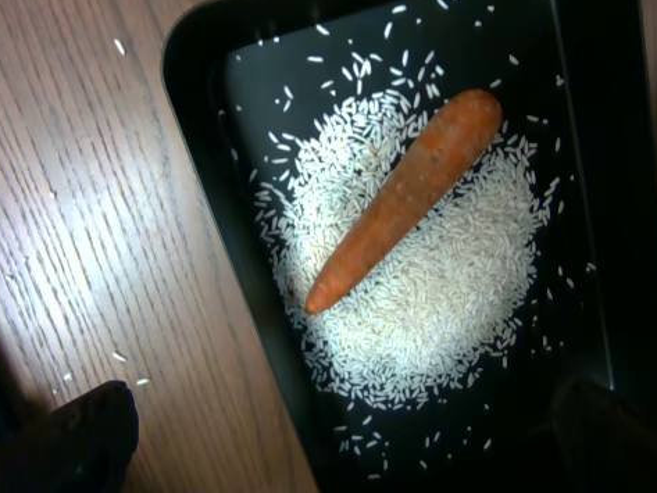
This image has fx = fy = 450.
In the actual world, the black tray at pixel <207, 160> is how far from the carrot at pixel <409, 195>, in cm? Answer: 8.8 cm
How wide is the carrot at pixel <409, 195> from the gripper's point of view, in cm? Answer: 2.3 cm
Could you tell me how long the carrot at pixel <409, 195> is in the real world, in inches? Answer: 4.8 in
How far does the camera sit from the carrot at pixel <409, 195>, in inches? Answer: 7.8 in
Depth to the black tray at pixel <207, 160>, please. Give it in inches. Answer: 7.5 in
